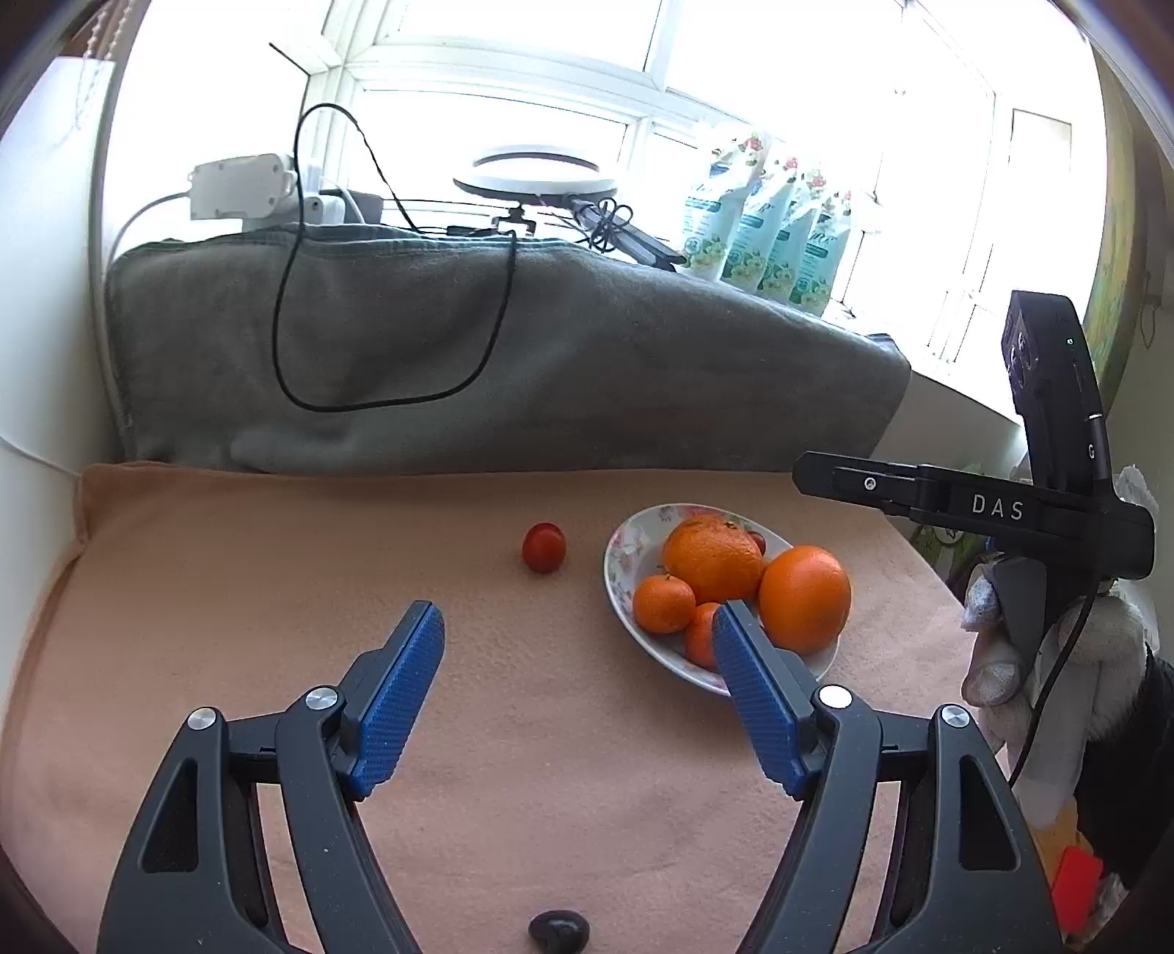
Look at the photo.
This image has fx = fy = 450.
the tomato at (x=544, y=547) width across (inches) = 1.2
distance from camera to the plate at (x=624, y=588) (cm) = 28.1
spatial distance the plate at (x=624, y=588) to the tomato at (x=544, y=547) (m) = 0.060
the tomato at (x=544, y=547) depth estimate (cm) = 29.7
